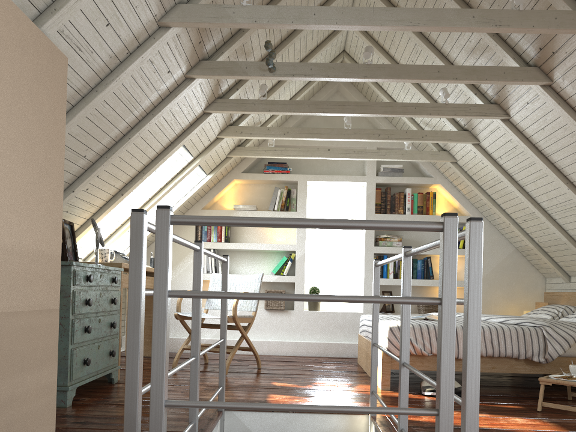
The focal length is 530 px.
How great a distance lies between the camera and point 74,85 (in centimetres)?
247

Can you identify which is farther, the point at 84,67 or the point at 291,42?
the point at 291,42

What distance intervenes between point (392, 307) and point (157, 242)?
4.41 metres

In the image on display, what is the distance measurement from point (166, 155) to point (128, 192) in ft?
1.23

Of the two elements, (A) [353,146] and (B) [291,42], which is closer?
(B) [291,42]

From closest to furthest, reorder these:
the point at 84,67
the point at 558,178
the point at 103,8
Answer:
the point at 103,8 < the point at 84,67 < the point at 558,178

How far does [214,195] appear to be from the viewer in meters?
5.47

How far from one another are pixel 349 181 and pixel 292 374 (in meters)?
2.25

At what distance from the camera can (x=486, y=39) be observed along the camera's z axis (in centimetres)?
329

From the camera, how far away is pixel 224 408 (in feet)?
3.76

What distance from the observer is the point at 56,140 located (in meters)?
2.08

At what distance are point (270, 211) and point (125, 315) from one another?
1.82 m

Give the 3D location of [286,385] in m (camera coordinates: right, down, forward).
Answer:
(-0.01, 1.15, 3.47)

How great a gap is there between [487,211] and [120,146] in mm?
3599

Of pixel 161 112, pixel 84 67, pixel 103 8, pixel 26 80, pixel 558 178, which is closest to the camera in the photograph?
pixel 26 80

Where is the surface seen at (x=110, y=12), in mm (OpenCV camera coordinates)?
(-731, -829, 2297)

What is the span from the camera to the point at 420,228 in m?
1.19

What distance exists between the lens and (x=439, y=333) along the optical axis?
116 centimetres

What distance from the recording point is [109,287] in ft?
10.8

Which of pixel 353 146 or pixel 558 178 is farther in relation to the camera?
pixel 353 146

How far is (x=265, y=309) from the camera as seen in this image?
5290 millimetres

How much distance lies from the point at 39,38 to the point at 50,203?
579 millimetres

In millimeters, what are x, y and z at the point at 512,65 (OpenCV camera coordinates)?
(1325, -876, 3261)
